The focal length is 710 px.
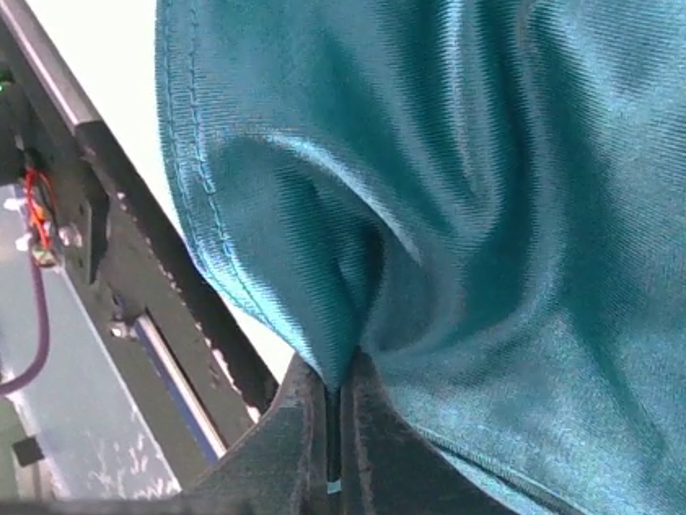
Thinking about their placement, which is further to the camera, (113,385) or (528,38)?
(113,385)

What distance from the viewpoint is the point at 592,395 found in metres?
0.14

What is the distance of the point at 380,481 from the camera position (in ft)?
0.26

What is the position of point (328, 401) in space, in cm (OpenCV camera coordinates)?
(-0.2, 2.3, 11.2)

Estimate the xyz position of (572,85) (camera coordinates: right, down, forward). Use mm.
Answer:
(38, -28, 117)

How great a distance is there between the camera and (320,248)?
0.418 feet

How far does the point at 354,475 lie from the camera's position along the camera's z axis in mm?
84

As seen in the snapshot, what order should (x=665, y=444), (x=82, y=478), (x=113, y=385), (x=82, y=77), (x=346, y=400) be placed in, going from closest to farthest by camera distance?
1. (x=346, y=400)
2. (x=665, y=444)
3. (x=82, y=77)
4. (x=113, y=385)
5. (x=82, y=478)

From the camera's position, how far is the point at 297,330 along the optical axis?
0.413 ft

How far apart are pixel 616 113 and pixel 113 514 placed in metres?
0.10

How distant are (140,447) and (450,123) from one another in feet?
1.11

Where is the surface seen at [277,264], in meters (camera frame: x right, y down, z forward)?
(-0.012, 0.001, 0.125)

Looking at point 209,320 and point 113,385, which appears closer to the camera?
point 209,320

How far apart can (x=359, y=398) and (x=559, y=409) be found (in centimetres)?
5.4

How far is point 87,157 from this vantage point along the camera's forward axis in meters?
0.34

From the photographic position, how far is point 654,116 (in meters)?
0.11

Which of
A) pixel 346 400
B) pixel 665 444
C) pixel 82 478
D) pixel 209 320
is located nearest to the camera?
pixel 346 400

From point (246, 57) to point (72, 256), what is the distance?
306 mm

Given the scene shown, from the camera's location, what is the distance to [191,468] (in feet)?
1.13

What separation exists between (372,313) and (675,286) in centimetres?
5.5

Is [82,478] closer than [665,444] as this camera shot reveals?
No

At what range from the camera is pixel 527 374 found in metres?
0.14
